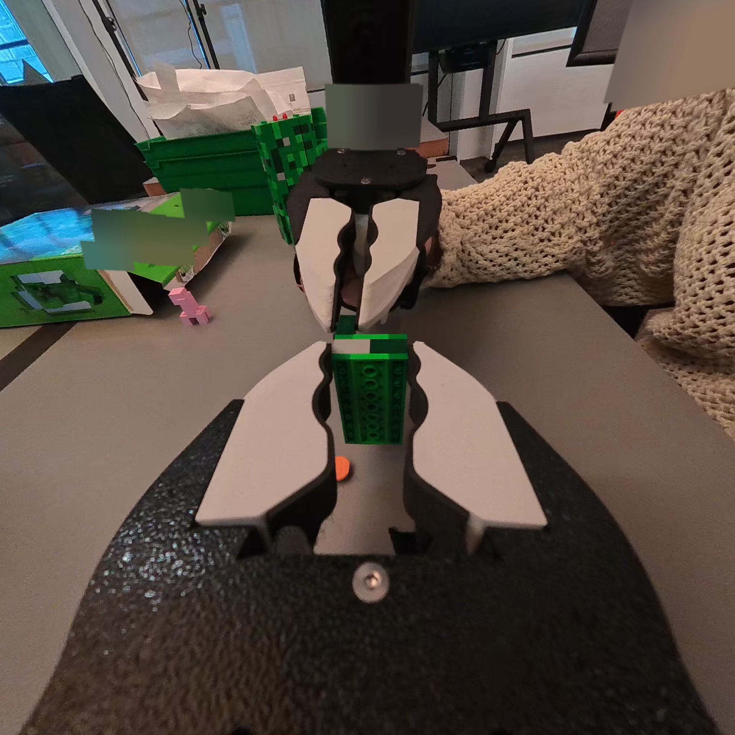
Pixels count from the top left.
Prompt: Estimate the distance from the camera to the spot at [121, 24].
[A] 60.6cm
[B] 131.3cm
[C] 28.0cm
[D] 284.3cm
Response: D

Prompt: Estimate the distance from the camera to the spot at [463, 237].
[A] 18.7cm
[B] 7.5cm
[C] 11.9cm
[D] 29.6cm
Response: D

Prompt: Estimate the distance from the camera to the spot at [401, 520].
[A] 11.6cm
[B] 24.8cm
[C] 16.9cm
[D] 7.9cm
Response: C

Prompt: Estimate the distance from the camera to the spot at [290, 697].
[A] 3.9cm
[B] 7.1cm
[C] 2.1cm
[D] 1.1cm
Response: A

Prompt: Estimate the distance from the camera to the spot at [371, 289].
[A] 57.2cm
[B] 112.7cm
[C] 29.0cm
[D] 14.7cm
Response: D

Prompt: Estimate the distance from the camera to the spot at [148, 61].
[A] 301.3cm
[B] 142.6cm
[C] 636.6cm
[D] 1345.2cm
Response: A

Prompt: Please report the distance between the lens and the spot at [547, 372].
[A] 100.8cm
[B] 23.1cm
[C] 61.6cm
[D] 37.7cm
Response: B

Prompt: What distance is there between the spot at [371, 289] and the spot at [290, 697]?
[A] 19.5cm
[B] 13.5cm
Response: B

